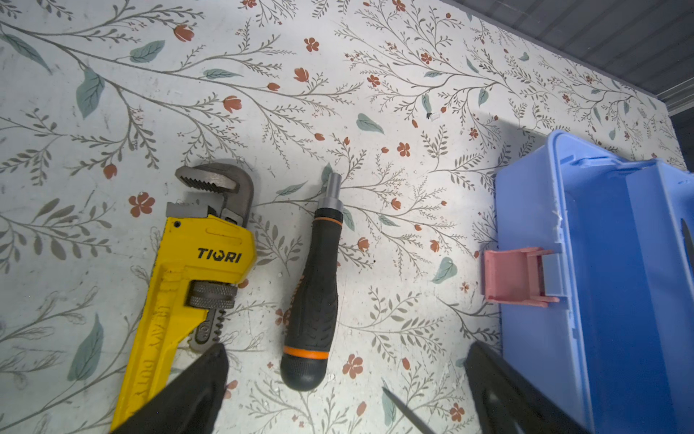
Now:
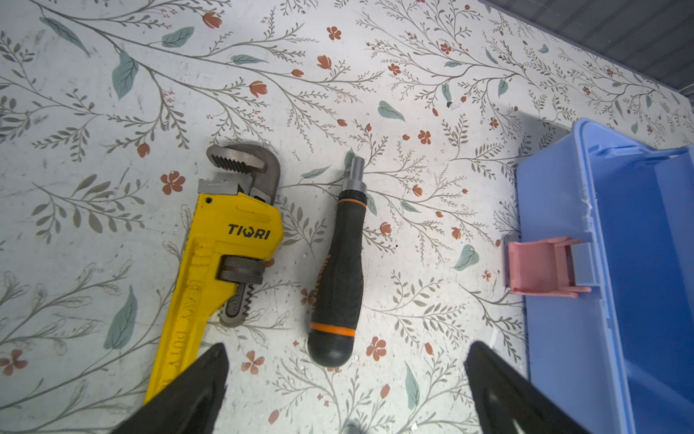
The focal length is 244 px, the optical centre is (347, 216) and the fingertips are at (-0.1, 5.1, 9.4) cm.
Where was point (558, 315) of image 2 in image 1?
[530, 324]
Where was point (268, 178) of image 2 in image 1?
[240, 199]
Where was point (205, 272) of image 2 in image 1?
[174, 298]
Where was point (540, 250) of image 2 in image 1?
[514, 259]
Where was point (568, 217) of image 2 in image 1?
[540, 227]
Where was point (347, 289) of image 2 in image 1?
[319, 311]
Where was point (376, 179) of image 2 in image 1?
[354, 193]
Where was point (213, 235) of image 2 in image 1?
[182, 260]
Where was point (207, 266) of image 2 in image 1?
[176, 292]
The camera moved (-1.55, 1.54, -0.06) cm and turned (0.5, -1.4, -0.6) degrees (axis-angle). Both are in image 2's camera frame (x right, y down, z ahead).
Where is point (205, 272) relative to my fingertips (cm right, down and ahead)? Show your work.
Match in image 1: (174, 298)
Lens distortion: small
With the camera's turn undone = (174, 298) rotated by (-0.5, 1.4, 0.6) degrees = (181, 297)
Parallax in y = 297 − 272 = 25 px
Pixels from centre = 297 − 216 = 81 px
Depth = (focal length × move down − pixels from centre × move ahead) ÷ parallax = (244 × 1.54 − 81 × (-0.06)) ÷ 25 = (375.76 − (-4.86)) ÷ 25 = 380.62 ÷ 25 = 15.2 cm
Right of the camera ≈ -8.8 cm
Down from the camera ≈ 3.2 cm
From the fingertips = (right, down, depth) − fingertips = (-8.8, 3.2, 15.2) − (-0.1, 5.1, 9.4) = (-8.7, -1.9, 5.8) cm
Would the fingertips close on that exact spot? no
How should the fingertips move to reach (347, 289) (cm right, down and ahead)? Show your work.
Match in image 1: (319, 311)
Lens distortion: small
With the camera's turn undone = (319, 311) rotated by (-0.5, 1.4, 0.6) degrees = (324, 313)
Parallax in y = 313 − 289 = 24 px
Pixels from centre = 313 − 216 = 97 px
Depth = (focal length × move down − pixels from centre × move ahead) ÷ parallax = (244 × 1.54 − 97 × (-0.06)) ÷ 24 = (375.76 − (-5.82)) ÷ 24 = 381.58 ÷ 24 = 15.9 cm
Right of the camera ≈ 0.0 cm
Down from the camera ≈ 4.4 cm
From the fingertips = (right, down, depth) − fingertips = (0.0, 4.4, 15.9) − (-0.1, 5.1, 9.4) = (0.1, -0.7, 6.5) cm
Would the fingertips close on that exact spot? no
